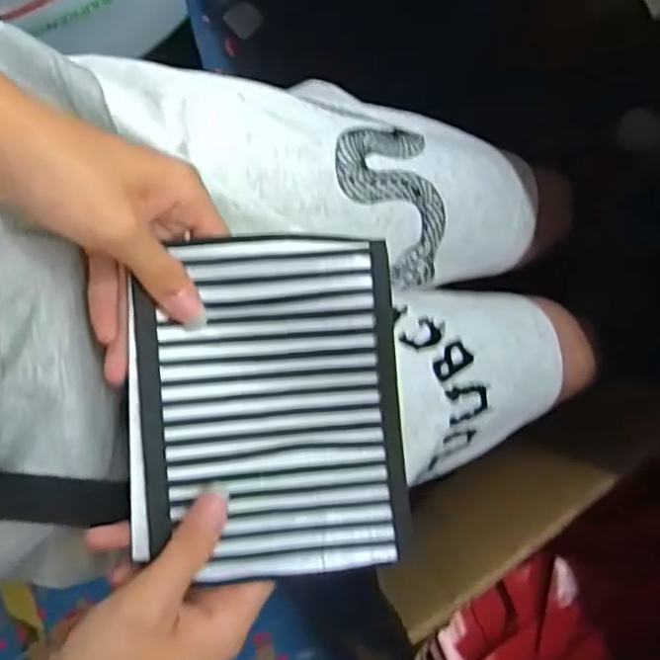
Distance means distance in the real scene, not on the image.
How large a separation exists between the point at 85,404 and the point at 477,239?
278 mm

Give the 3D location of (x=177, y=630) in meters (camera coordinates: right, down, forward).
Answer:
(-0.067, 0.131, 0.282)

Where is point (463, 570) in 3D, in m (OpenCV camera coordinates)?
(0.105, 0.189, 0.508)

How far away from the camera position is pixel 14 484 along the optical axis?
318 millimetres

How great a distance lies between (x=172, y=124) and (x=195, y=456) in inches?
7.32

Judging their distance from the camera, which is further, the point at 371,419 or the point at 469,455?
the point at 469,455

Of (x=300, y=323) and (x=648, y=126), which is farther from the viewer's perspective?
(x=648, y=126)

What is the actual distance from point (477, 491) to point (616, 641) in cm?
23.0

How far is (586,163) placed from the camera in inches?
37.38

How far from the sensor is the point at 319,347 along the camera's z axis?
32.1 centimetres

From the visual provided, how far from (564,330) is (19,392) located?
0.36 metres

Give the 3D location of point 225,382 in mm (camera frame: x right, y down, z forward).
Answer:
(-51, 26, 319)

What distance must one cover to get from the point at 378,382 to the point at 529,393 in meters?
0.17

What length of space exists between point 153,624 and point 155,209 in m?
0.18

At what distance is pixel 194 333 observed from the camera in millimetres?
317

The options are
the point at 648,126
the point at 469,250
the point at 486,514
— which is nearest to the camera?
the point at 469,250

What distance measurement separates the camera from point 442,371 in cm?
42.0

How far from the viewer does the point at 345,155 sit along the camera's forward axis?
41.1 cm

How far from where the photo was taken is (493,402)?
1.440 ft

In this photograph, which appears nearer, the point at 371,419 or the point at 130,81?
the point at 371,419

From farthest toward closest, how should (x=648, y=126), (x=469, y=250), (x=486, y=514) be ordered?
(x=648, y=126) > (x=486, y=514) > (x=469, y=250)

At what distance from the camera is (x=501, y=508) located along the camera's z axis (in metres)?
0.54

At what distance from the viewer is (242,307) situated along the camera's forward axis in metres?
0.32
